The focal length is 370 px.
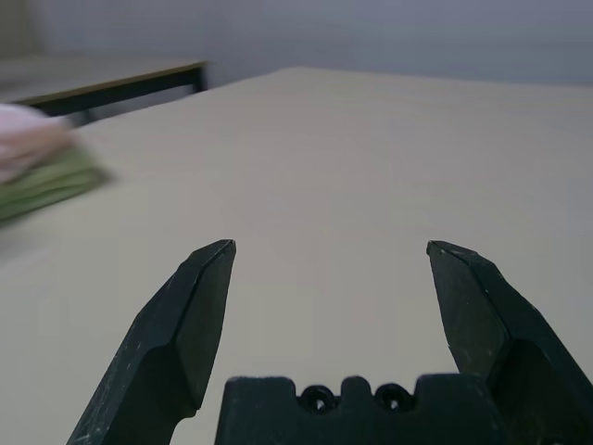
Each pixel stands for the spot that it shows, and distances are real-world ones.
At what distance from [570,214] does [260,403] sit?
1.413 ft

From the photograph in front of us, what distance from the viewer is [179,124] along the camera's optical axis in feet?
2.434

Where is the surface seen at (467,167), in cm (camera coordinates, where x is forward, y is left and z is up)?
(49.2, -24.0, 7.8)

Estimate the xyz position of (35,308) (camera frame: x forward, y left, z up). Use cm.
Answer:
(26.9, 19.0, -6.2)

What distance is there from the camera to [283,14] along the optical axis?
1.159 meters

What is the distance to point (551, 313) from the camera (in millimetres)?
255

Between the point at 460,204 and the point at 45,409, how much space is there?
1.306 ft

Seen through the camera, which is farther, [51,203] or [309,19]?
[309,19]

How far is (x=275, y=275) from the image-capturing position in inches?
11.85

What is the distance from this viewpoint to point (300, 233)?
0.358 m

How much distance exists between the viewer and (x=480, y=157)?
52.1 cm

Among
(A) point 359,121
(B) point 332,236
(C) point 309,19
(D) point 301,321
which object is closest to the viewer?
(D) point 301,321

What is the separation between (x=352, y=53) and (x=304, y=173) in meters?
0.760

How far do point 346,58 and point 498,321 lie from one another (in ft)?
3.780

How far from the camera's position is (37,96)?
97.2 centimetres

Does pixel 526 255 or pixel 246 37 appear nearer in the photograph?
pixel 526 255

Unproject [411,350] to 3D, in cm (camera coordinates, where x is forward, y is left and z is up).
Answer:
(23.1, -7.7, -8.0)

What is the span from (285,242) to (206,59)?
129.1 centimetres

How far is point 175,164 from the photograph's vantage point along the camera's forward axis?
1.776ft

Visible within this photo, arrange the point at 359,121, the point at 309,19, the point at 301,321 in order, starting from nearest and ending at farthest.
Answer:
the point at 301,321, the point at 359,121, the point at 309,19

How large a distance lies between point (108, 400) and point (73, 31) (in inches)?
88.92

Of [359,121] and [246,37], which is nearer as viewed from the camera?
[359,121]

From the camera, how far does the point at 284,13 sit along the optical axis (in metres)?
1.156
